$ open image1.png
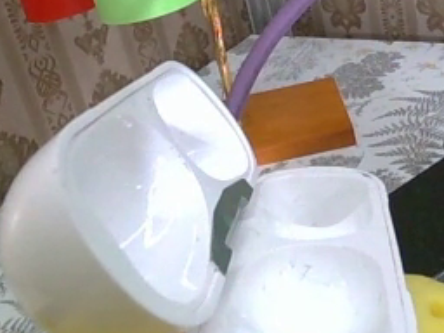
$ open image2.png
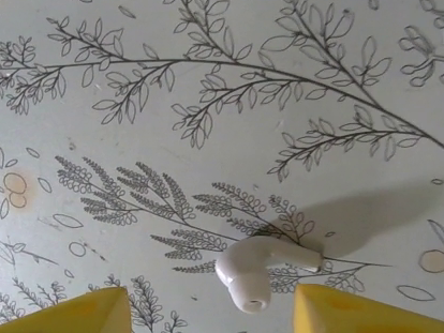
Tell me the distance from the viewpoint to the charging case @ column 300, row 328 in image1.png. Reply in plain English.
That's 63 mm.

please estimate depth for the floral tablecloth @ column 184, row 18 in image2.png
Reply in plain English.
Around 118 mm.

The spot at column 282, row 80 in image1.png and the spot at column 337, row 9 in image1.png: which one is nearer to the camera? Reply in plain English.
The spot at column 282, row 80 in image1.png.

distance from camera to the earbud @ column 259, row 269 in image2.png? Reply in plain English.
125 mm from the camera.

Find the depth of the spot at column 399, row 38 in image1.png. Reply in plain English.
Somewhere near 857 mm.

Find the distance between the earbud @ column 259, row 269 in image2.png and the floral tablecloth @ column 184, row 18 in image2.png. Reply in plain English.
~76 mm

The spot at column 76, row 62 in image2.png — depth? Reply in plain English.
128 mm or so.

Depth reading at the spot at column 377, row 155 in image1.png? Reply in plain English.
586 mm, roughly.

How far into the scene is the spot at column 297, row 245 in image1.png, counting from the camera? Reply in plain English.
It's 76 mm away.

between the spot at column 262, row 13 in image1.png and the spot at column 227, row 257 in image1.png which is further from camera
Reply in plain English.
the spot at column 262, row 13 in image1.png

